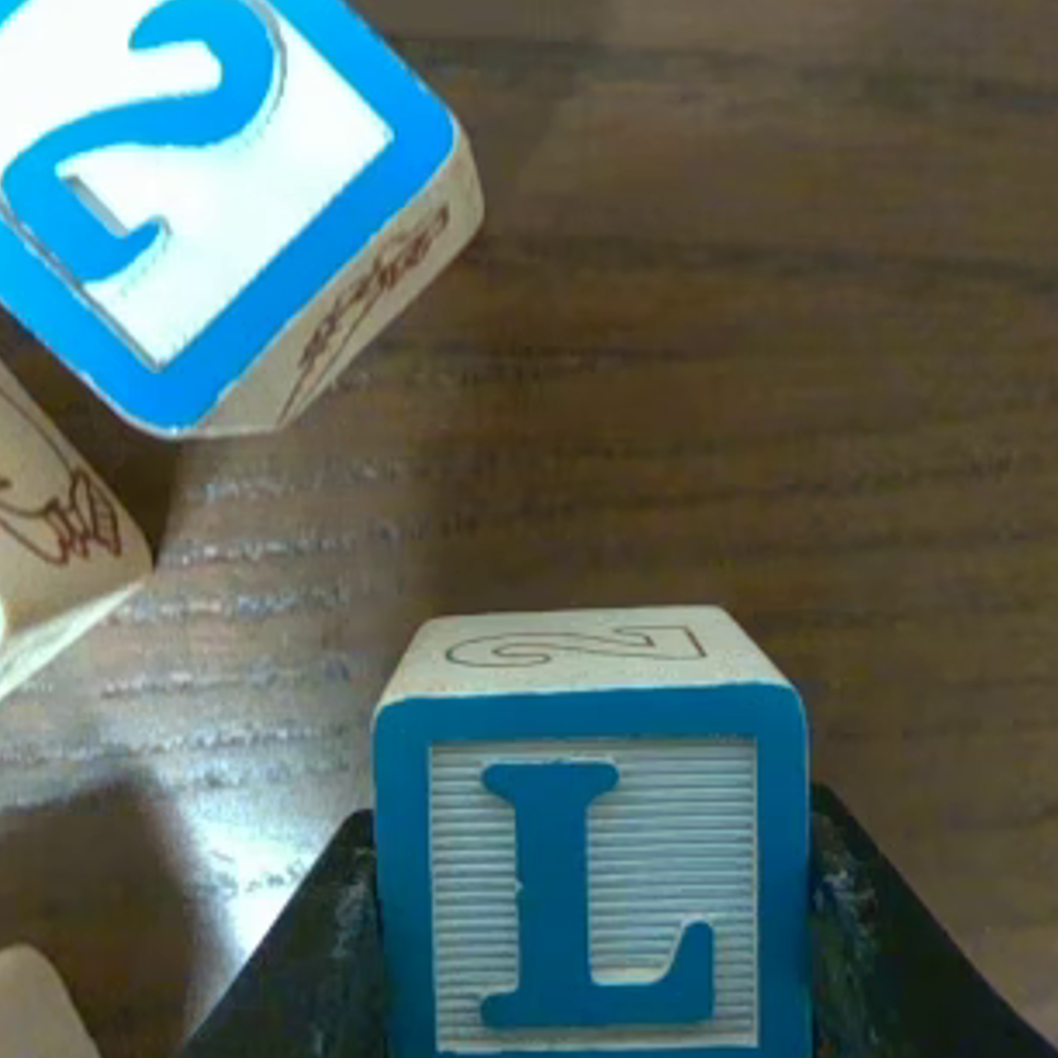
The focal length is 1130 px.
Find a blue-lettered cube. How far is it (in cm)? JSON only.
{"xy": [167, 146], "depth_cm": 7.5}
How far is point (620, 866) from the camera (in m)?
0.080
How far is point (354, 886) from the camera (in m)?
0.079
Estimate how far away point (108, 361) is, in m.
0.075
